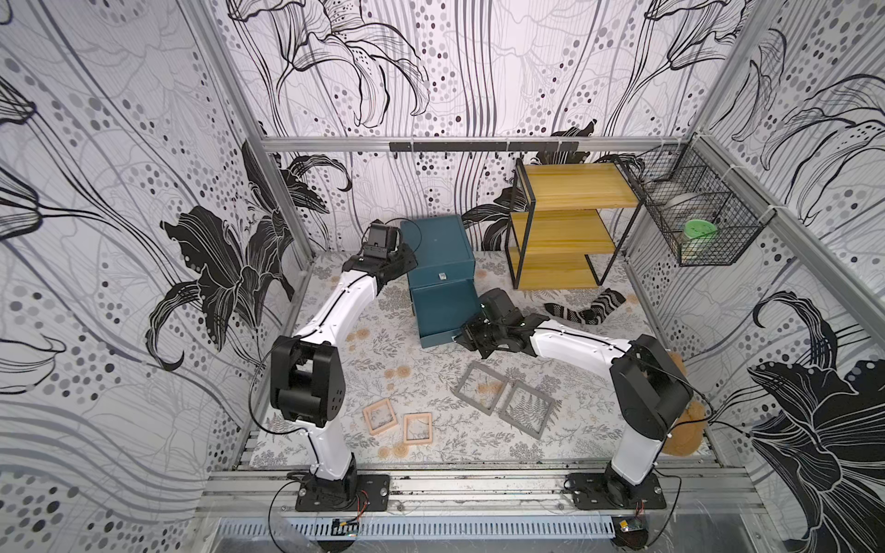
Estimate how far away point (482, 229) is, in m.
1.207
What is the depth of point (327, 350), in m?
0.491
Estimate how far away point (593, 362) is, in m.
0.539
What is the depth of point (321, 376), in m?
0.475
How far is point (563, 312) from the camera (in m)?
1.035
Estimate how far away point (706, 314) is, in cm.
90.9
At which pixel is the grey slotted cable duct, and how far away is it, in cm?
(584, 526), 71.2 cm
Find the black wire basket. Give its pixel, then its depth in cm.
(701, 210), 91.0 cm
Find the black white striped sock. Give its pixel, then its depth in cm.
(610, 298), 107.5 cm
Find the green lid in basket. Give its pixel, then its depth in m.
(693, 228), 0.809 m
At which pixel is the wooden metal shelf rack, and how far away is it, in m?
(569, 224), 1.081 m
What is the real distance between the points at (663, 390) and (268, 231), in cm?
106.7
